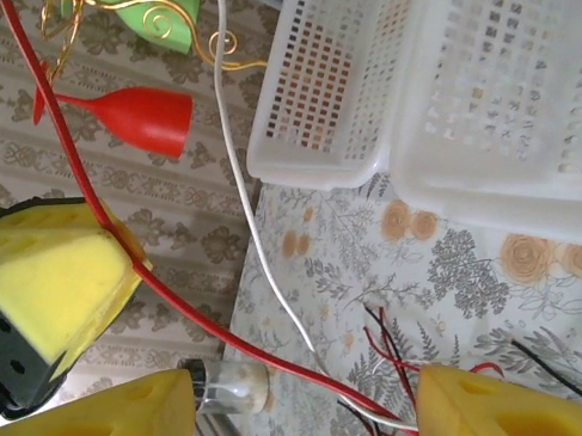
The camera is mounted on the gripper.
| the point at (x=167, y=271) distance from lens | 79.3 centimetres |
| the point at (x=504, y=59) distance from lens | 30.3 centimetres |
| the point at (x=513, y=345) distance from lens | 30.9 centimetres |
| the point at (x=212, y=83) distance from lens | 79.8 centimetres |
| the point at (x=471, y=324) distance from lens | 34.4 centimetres |
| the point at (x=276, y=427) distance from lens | 56.2 centimetres |
